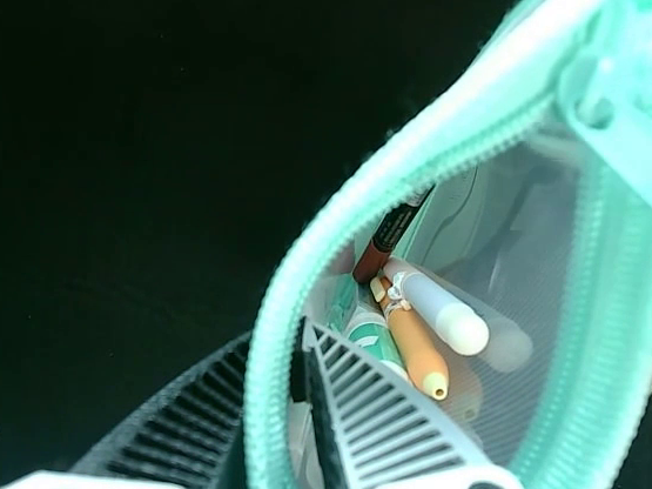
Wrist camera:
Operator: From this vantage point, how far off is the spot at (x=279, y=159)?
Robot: 0.218 metres
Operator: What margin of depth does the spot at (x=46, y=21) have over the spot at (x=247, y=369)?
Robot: 0.103 metres
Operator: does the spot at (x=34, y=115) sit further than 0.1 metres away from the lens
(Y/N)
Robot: Y
